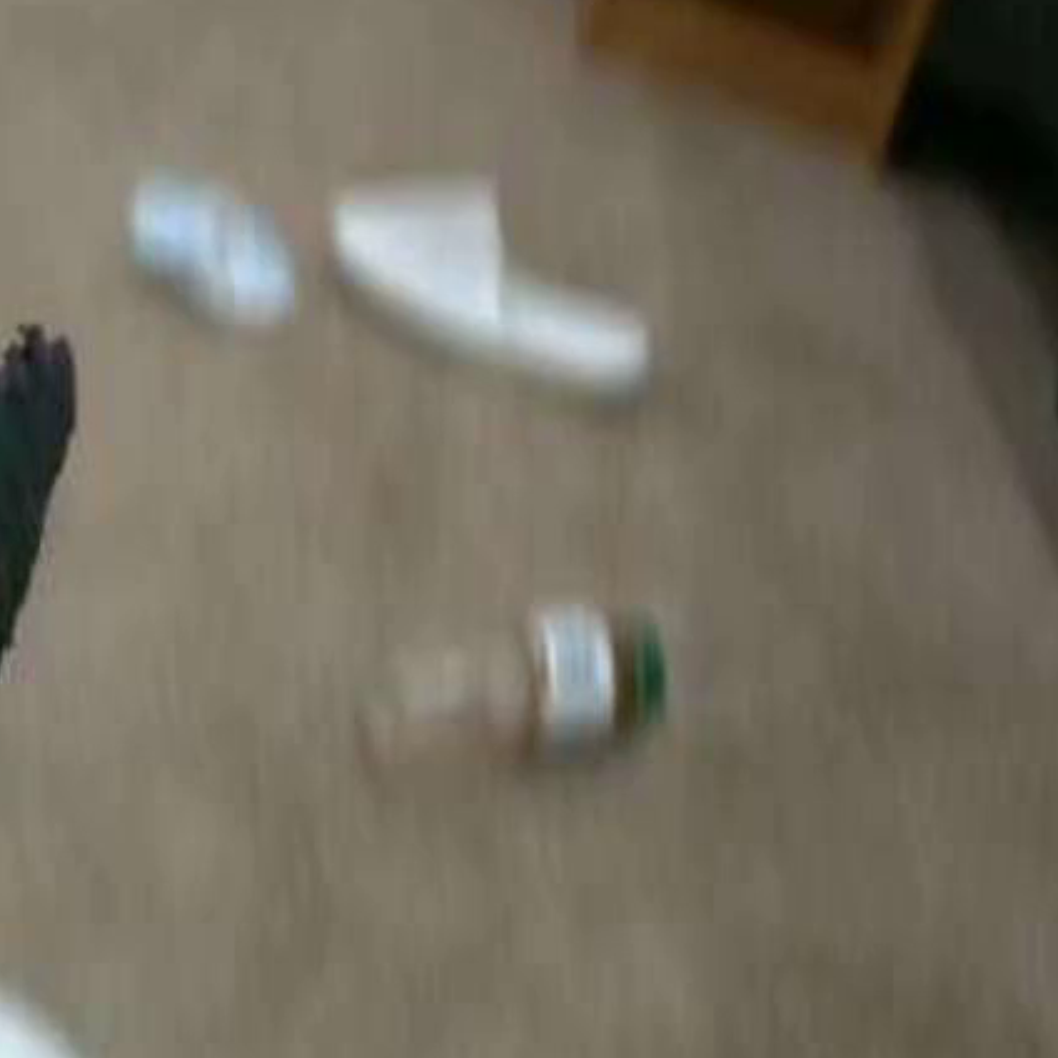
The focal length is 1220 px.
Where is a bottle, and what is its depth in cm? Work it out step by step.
Location: (577, 687)
Edge pixels: (392, 683), (664, 679)
Apparent span = sqrt((664 - 392)**2 + (683 - 679)**2) = 272 px
Physical span ~ 15.2 cm
Depth = focal length * physical span / apparent span = 1220 * 15.2 / 272 = 68.2 cm
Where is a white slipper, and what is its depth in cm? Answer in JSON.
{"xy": [420, 243], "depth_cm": 96.6}
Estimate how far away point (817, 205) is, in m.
1.388
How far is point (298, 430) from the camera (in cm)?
81.9
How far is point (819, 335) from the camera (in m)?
1.159
